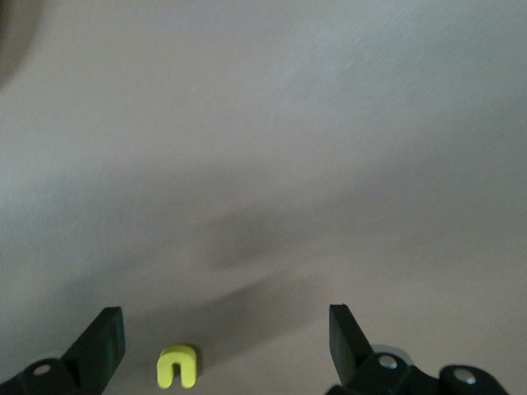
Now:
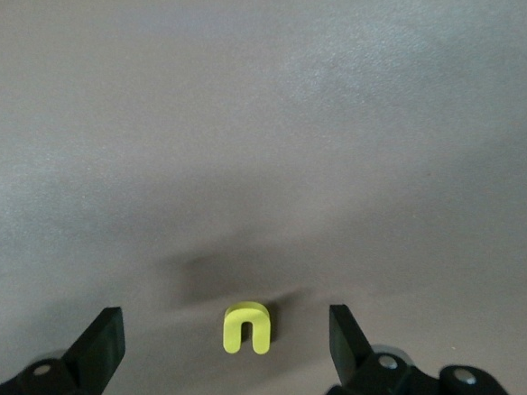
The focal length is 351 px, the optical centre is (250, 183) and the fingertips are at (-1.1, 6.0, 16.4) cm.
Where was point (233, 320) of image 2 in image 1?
[164, 362]
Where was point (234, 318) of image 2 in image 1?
[165, 360]
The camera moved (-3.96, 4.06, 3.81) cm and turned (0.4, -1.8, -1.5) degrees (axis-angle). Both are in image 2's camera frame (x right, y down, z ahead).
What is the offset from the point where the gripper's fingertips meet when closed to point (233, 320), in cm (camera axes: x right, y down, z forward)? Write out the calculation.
Same point in image 1: (164, 362)
Lens distortion: small
Without the rotation = (164, 362) rotated by (-0.4, 1.8, 1.5) degrees = (171, 362)
Disparity in x = 171 - 233 = -62 px
Pixels from centre = 171 - 250 = -79 px
Depth = (focal length * move right - pixels from centre * move ahead) / disparity = (351 * (-3.96) - (-79) * 3.81) / (-62) = (-1389.96 - (-300.99)) / (-62) = -1088.97 / (-62) = 17.6 cm
Right of the camera = (x - centre x) * depth / focal length = (233 - 250) * 17.6 / 351 = -0.9 cm
Down from the camera = (y - centre y) * depth / focal length = (320 - 183) * 17.6 / 351 = 6.9 cm
Offset = (right, down, depth) - fingertips = (-0.9, 6.9, 17.6) - (-1.1, 6.0, 16.4) = (0.2, 0.9, 1.2) cm
Between the fingers? maybe
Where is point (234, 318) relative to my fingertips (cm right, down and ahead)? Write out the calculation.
Same point in image 1: (165, 360)
Lens distortion: small
Without the rotation = (165, 360) rotated by (-0.4, 1.8, 1.5) degrees = (172, 360)
Disparity in x = 172 - 234 = -62 px
Pixels from centre = 172 - 250 = -78 px
Depth = (focal length * move right - pixels from centre * move ahead) / disparity = (351 * (-3.96) - (-78) * 3.81) / (-62) = (-1389.96 - (-297.18)) / (-62) = -1092.78 / (-62) = 17.6 cm
Right of the camera = (x - centre x) * depth / focal length = (234 - 250) * 17.6 / 351 = -0.8 cm
Down from the camera = (y - centre y) * depth / focal length = (318 - 183) * 17.6 / 351 = 6.8 cm
Offset = (right, down, depth) - fingertips = (-0.8, 6.8, 17.6) - (-1.1, 6.0, 16.4) = (0.3, 0.8, 1.2) cm
Between the fingers? maybe
